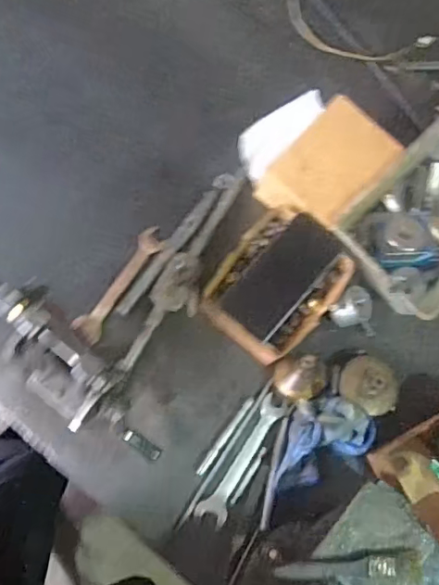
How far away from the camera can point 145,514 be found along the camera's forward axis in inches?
25.12

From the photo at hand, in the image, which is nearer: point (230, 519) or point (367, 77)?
point (230, 519)

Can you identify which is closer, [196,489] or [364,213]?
[196,489]

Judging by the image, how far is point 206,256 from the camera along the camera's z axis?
2.352 feet

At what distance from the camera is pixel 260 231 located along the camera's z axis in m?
0.731

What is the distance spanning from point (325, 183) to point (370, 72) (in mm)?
243

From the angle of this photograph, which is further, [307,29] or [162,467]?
[307,29]

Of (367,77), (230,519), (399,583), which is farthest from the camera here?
(367,77)

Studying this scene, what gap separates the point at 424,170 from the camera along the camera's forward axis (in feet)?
2.598

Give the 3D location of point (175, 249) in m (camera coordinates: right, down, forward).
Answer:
(-0.057, -0.053, 0.719)

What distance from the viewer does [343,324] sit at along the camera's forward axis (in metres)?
0.705

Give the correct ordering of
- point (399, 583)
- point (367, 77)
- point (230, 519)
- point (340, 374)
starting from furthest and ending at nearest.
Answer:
point (367, 77)
point (340, 374)
point (230, 519)
point (399, 583)

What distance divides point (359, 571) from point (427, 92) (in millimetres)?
704

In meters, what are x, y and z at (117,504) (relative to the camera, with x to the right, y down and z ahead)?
(-0.123, 0.255, 0.637)

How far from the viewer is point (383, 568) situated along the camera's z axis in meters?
0.539

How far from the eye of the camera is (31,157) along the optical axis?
905 millimetres

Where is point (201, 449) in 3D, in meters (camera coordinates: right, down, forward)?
(-0.022, 0.190, 0.649)

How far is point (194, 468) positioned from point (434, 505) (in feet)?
1.030

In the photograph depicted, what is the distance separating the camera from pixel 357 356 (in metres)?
0.726

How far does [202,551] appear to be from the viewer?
625 mm

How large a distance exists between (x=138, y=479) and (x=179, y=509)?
0.199ft

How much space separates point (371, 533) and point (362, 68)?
2.213 feet

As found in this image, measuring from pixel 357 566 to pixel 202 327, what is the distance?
0.335 meters
